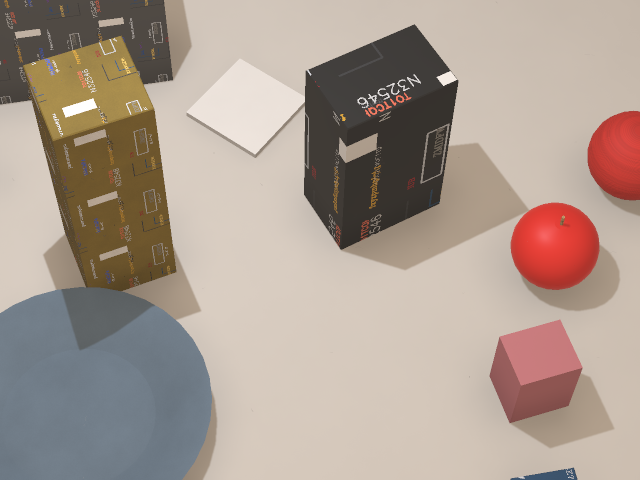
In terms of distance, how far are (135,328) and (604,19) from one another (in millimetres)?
522

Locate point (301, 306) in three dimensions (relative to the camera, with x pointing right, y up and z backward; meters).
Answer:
(-0.015, -0.053, -1.124)

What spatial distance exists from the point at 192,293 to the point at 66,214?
128mm

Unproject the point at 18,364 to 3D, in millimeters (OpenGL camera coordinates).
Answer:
(-231, -95, -1084)

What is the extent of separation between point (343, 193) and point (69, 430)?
0.273 m

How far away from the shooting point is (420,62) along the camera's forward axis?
1.048m

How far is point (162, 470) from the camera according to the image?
1.031 m

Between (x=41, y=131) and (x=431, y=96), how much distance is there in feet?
0.931

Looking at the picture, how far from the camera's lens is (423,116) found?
1.054 metres

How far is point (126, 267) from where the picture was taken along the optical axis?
1.102m

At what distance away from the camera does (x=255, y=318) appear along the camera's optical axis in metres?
1.117

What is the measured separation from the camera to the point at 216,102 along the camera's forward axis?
1.225 m

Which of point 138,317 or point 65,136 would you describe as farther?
point 138,317

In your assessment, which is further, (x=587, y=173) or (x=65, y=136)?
(x=587, y=173)

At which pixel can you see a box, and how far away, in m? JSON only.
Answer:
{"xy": [104, 163], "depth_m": 0.984}

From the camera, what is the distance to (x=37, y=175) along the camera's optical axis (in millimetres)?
1187

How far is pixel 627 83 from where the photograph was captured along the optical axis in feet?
4.101
